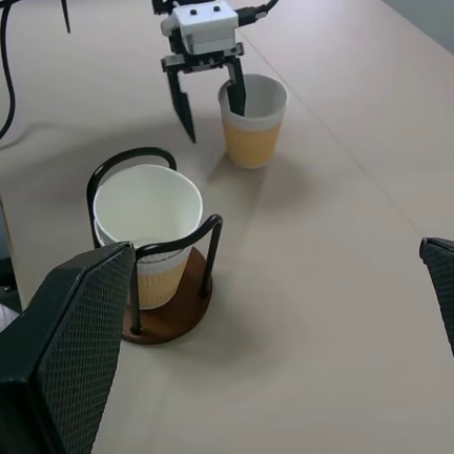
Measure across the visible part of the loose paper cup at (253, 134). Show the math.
True size ≈ 10.6 cm
Endpoints: (253, 74), (253, 168)
Size in pixels = 168 − 74 = 94 px
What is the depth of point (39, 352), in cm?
6.0
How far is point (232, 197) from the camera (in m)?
0.45
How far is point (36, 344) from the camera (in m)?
0.06
